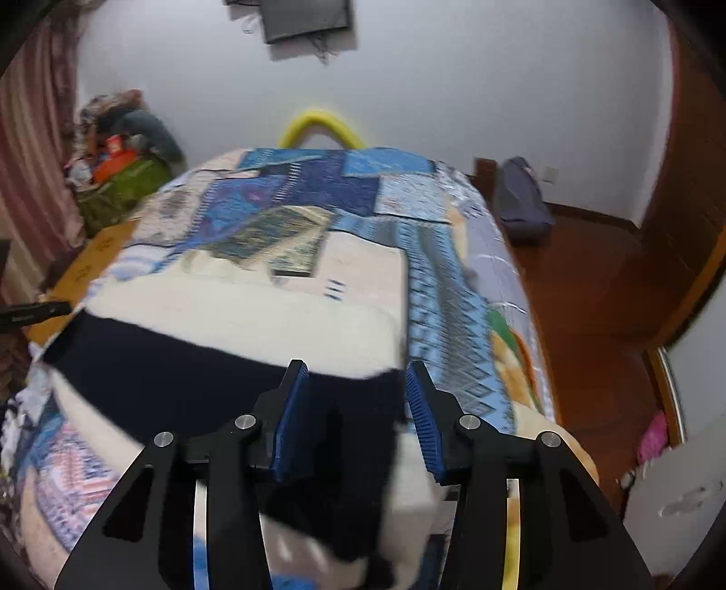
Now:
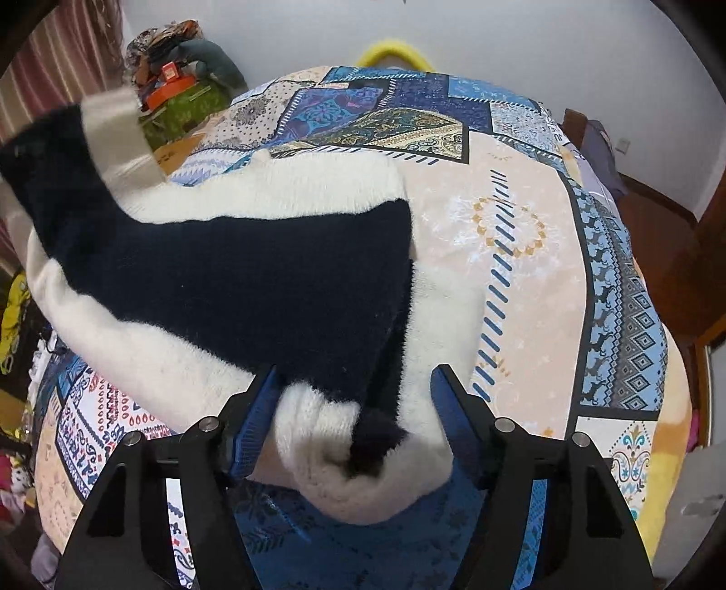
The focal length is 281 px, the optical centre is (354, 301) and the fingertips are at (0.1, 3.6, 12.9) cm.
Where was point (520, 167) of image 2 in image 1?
[362, 269]
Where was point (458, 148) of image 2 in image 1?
[310, 258]
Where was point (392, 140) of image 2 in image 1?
[254, 258]
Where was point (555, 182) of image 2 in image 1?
[394, 279]
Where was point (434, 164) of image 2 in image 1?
[281, 284]
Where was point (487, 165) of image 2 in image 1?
[328, 275]
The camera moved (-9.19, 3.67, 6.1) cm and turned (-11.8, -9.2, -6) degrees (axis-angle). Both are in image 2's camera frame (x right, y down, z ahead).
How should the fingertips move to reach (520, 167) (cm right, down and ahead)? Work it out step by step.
Match in image 1: (362, 269)
Lens distortion: too large to triangulate
Depth by eye ≈ 19.9 cm
Right of the camera ≈ 15.0 cm
Down from the camera ≈ -12.1 cm
Offset = (right, down, depth) − fingertips = (15.0, -12.1, 19.9) − (0.1, 3.6, 12.9) = (14.9, -15.7, 7.0) cm
If I closed now, would that point be between the fingertips? no
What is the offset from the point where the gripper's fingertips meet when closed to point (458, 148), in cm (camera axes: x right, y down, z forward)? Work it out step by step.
Match in image 1: (310, 258)
Lens distortion: too large to triangulate
Depth by eye ≈ 22.4 cm
Right of the camera ≈ 9.9 cm
Down from the camera ≈ -14.6 cm
Offset = (right, down, depth) − fingertips = (9.9, -14.6, 22.4) − (0.1, 3.6, 12.9) = (9.8, -18.2, 9.5) cm
If I closed now, would that point be between the fingertips? no
